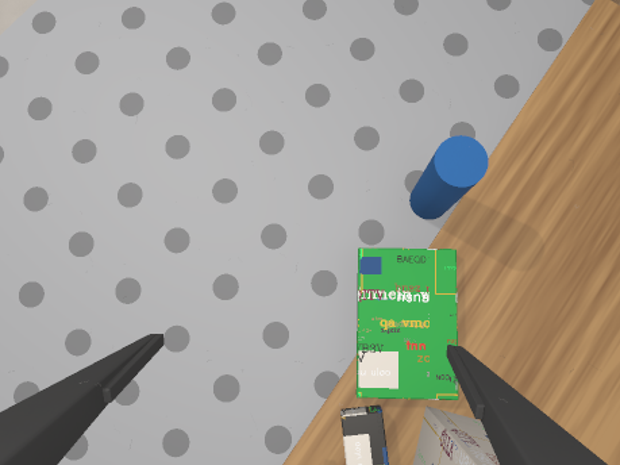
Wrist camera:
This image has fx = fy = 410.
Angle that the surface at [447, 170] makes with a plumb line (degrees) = 89
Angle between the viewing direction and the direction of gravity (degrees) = 11
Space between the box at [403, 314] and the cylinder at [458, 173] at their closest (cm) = 2.1
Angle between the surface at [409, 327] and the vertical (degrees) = 90
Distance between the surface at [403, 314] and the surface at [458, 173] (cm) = 9.1
